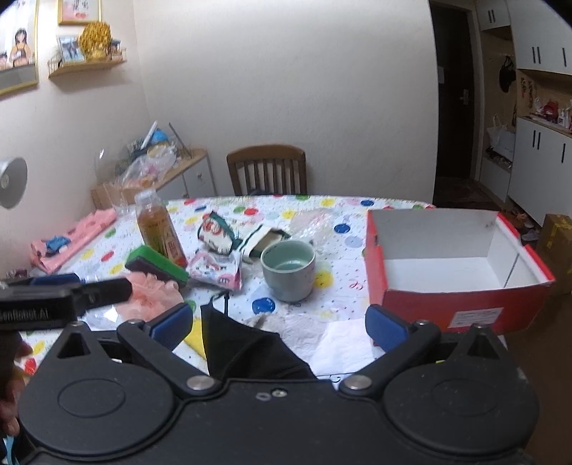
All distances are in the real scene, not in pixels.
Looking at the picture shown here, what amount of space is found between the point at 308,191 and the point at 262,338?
1245 millimetres

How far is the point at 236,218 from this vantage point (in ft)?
2.342

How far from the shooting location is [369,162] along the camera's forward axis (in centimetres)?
131.9

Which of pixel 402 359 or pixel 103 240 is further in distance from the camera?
pixel 103 240

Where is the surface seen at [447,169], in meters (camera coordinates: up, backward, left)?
(0.884, -2.603, -1.955)

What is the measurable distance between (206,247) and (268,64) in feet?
3.447

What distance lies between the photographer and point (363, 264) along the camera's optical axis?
0.491m

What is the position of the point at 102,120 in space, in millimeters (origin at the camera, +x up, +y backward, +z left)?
(612, -989, 883)

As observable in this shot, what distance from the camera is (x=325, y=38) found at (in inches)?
39.28

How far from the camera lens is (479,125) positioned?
212.2 centimetres

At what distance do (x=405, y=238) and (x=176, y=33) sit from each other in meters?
1.533

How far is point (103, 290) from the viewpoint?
149mm

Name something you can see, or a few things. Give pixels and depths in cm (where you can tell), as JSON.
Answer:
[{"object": "pink folded cloth", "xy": [71, 239], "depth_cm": 76.4}, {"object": "pink mesh puff", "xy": [153, 290]}, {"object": "tea bottle", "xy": [159, 229], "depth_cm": 46.1}, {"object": "white tissue", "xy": [325, 340], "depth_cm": 35.3}, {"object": "pale green cup", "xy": [289, 270]}, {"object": "black cloth mask", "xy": [243, 348], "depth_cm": 29.9}]

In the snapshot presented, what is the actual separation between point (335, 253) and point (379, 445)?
0.502 metres

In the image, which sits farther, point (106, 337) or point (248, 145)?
point (248, 145)

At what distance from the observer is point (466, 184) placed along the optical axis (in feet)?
8.170

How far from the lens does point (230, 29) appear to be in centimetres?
102.1

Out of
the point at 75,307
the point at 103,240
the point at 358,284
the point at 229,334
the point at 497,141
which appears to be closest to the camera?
the point at 75,307
